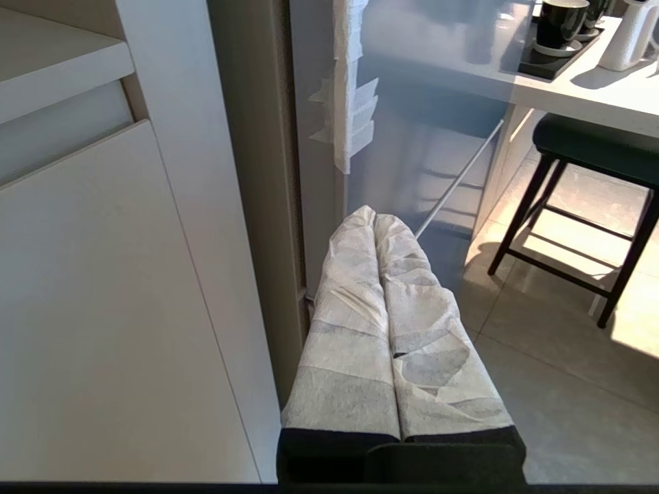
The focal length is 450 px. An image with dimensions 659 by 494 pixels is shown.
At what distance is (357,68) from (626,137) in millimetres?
1093

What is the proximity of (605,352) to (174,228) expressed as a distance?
1448mm

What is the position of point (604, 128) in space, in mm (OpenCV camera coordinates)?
(700, -303, 1148)

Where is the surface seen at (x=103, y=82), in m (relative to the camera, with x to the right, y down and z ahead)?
(-0.127, -0.092, 0.253)

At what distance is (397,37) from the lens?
0.345m

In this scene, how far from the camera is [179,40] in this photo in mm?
279

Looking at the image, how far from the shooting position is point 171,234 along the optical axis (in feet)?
1.114

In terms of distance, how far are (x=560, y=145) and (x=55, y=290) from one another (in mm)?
1264

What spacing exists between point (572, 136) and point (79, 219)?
1240 mm

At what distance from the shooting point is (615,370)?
1.326m

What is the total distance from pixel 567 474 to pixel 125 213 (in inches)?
49.01

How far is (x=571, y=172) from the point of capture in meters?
2.054

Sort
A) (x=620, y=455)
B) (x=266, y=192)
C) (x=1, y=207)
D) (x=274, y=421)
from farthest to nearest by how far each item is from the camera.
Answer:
(x=620, y=455) → (x=274, y=421) → (x=266, y=192) → (x=1, y=207)

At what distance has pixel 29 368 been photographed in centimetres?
28.1

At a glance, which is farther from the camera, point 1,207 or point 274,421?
point 274,421

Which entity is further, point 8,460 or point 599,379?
point 599,379

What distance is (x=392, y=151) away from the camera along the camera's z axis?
1.399ft

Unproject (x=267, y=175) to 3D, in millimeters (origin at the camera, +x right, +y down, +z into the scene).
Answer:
(-58, -65, 412)

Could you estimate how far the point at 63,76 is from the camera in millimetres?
235

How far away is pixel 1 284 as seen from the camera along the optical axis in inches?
9.77

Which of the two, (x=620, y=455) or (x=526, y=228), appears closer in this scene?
(x=620, y=455)

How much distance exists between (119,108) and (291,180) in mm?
165

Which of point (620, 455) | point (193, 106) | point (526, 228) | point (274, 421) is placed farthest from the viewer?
point (526, 228)
